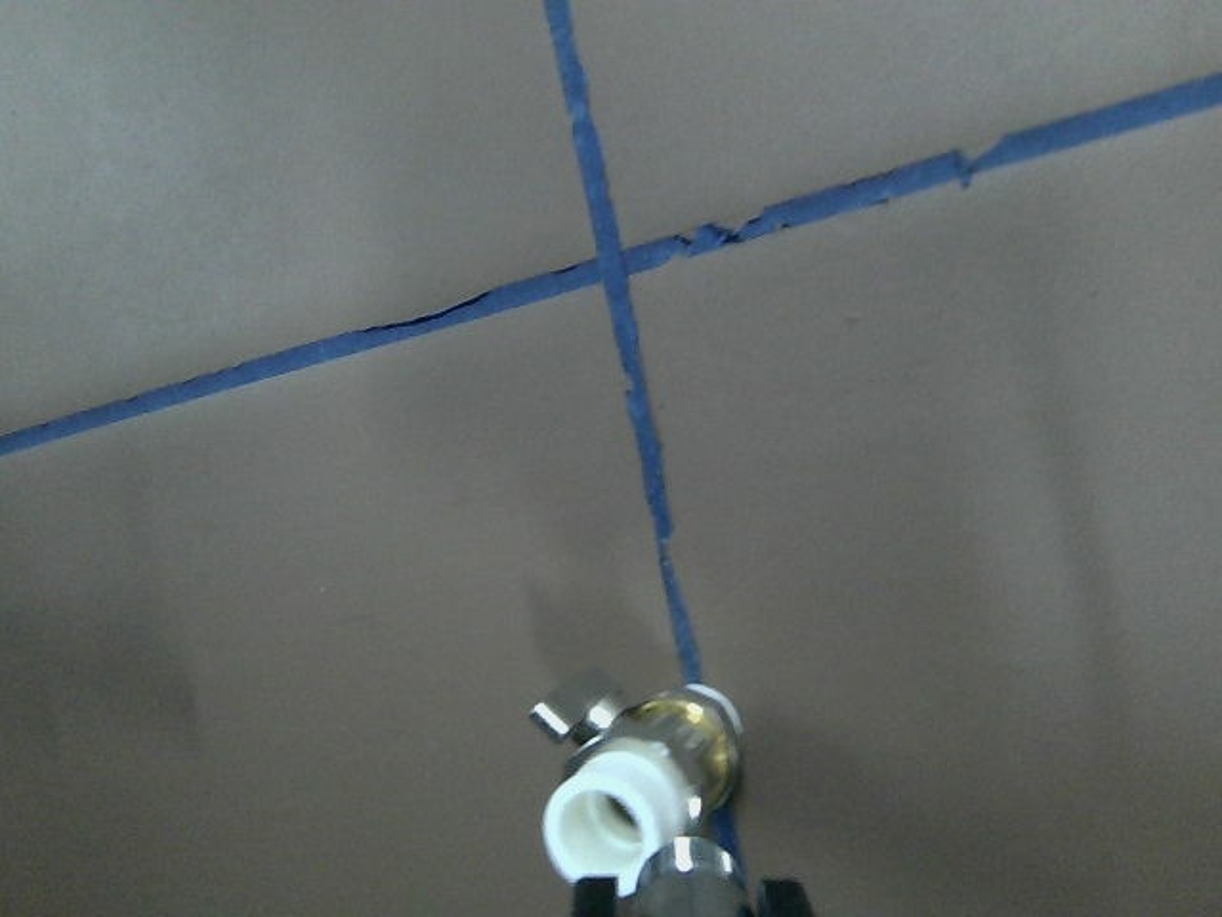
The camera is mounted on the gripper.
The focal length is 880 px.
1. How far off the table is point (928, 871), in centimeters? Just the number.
0.0
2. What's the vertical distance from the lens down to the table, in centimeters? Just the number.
30.0
